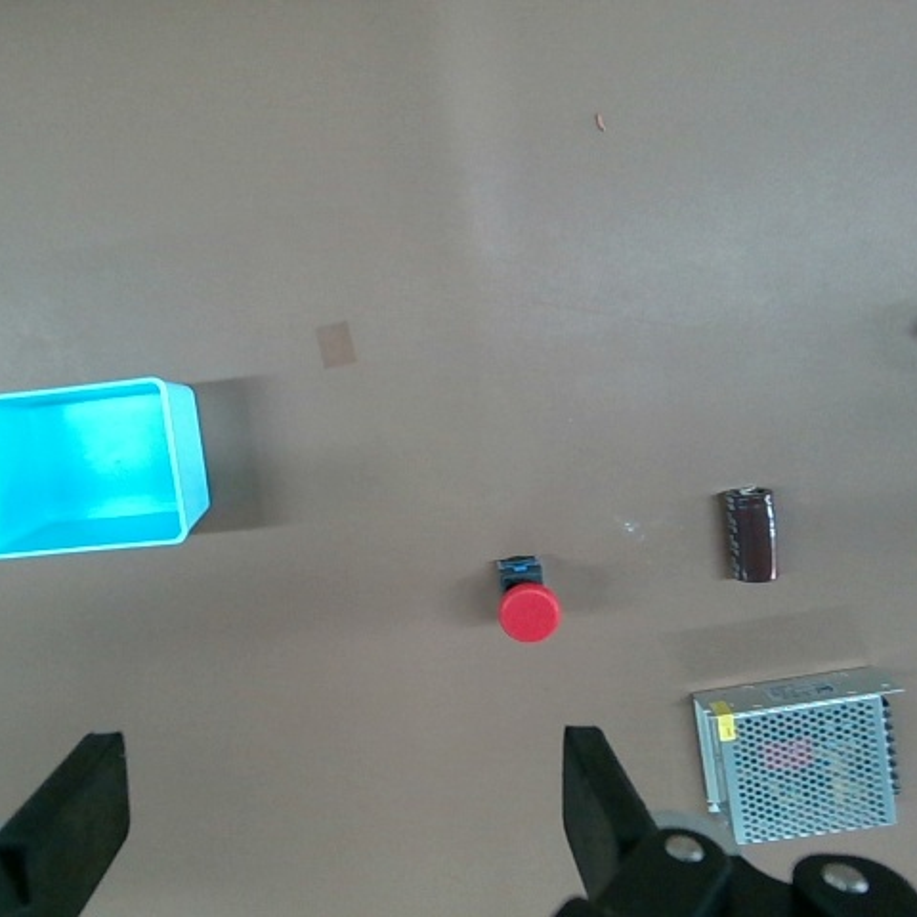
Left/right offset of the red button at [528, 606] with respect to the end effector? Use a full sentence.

The lateral shift required before the jaws line up with the red button at [528, 606] is 93 mm right.

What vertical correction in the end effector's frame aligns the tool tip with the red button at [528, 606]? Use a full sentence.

The up/down offset of the red button at [528, 606] from the tool axis, in the gripper's frame, is 52 mm down.

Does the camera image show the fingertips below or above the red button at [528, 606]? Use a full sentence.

In the camera image, the fingertips are below the red button at [528, 606].

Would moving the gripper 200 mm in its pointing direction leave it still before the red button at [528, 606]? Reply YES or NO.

YES

